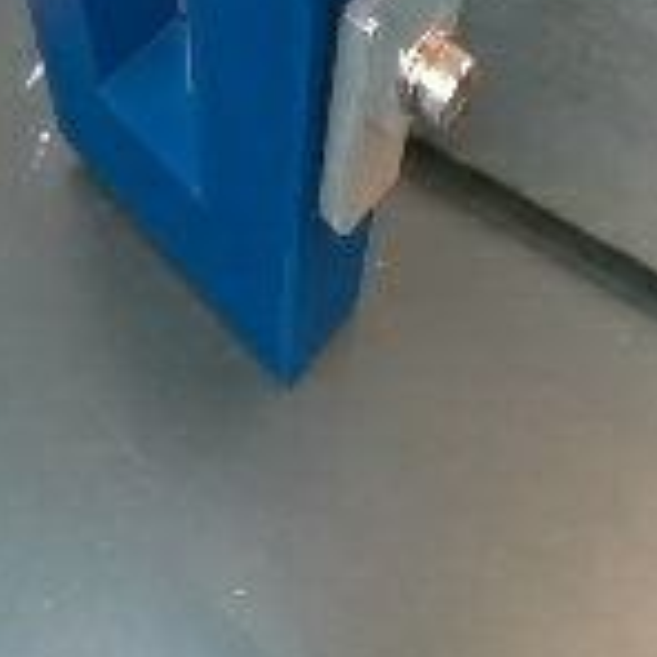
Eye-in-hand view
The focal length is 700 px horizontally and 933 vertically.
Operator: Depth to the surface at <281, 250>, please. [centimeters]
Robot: It's 15.9 cm away.
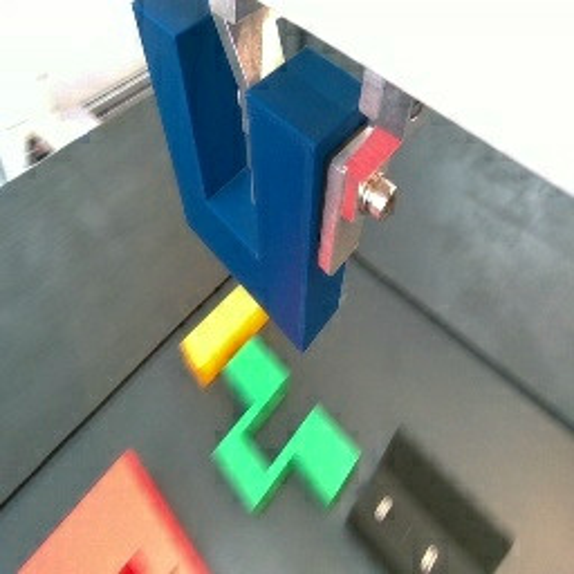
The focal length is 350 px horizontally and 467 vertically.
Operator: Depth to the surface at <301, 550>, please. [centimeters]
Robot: It's 34.1 cm away.
